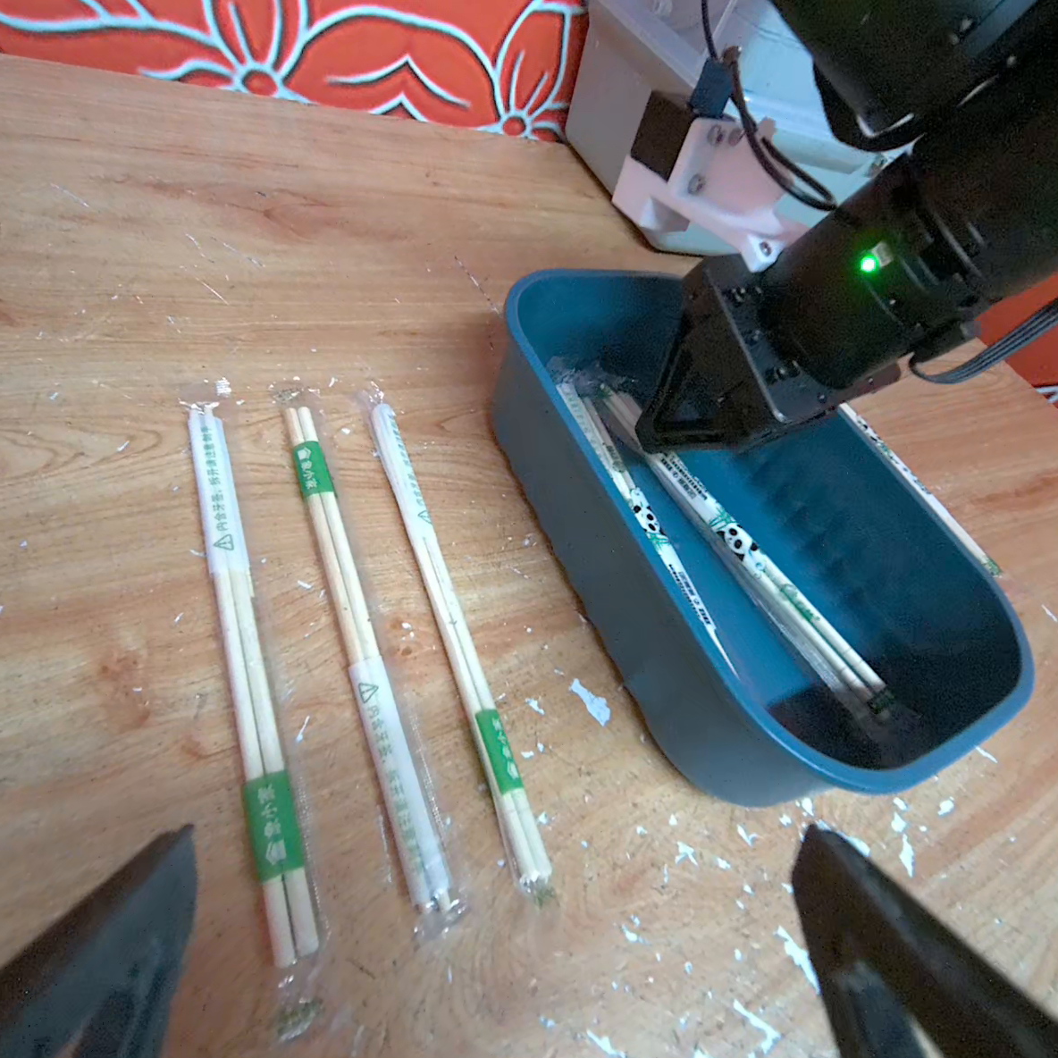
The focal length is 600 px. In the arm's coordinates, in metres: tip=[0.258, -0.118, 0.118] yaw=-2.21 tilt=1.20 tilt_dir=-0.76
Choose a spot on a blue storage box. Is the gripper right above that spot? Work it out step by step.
Blue storage box: at (758, 734)
Where the gripper would land: (384, 955)
Error right in the image ≈ 0.095 m
Error up in the image ≈ 0.047 m
Image right, in the arm's axes = (cos(yaw), sin(yaw)) = (cos(-2.21), sin(-2.21)) = (-0.597, -0.803)
Image up, in the arm's axes = (-sin(yaw), cos(yaw)) = (0.803, -0.597)
Move = error right × image right + error up × image up = 0.095 × (-0.597, -0.803) + 0.047 × (0.803, -0.597) = (-0.019, -0.104) m
New position = tip + move = (0.258, -0.118) + (-0.019, -0.104) = (0.239, -0.222) m
Distance to move = √((-0.019)² + (-0.104)²) = 0.106 m
Lined up (within 0.02 m)? 0.106 ≥ 0.02, so no
